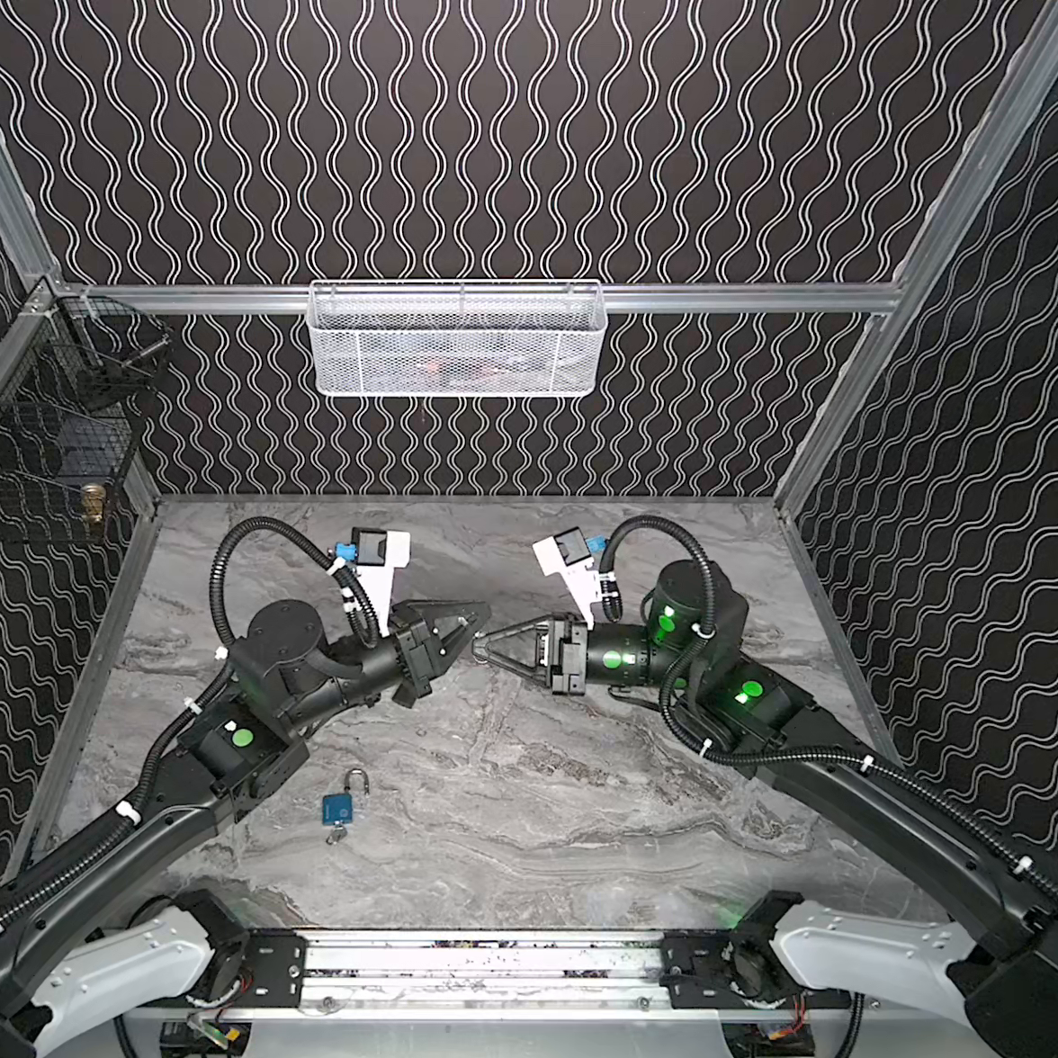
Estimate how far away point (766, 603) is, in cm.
108.2
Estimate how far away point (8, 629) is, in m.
0.86
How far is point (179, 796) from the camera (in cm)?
49.1
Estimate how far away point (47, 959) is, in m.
0.43
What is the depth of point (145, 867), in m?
0.54
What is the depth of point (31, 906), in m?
0.42
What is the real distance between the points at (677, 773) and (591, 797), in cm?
12.5
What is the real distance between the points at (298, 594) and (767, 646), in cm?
74.0
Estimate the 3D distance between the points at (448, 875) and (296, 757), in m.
0.39
